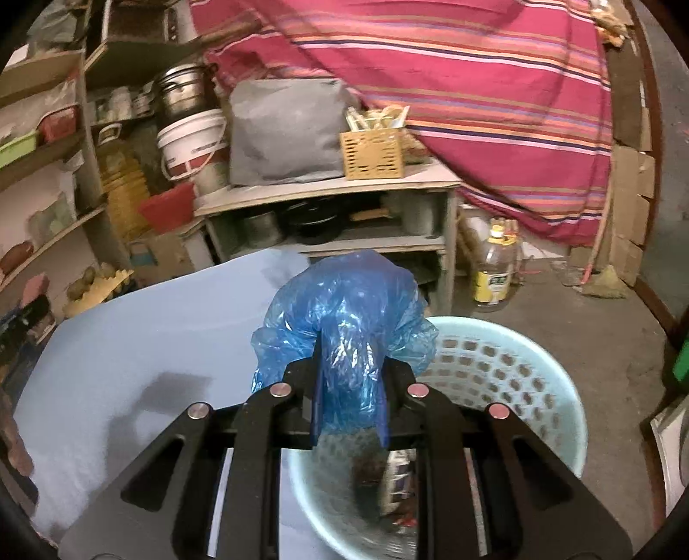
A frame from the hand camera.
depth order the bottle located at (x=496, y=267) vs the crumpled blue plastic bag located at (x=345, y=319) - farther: The bottle
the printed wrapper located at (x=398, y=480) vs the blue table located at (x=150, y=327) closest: The printed wrapper
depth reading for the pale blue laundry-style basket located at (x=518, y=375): 23.3 centimeters
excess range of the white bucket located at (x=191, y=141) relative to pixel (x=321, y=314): 66.5 centimeters
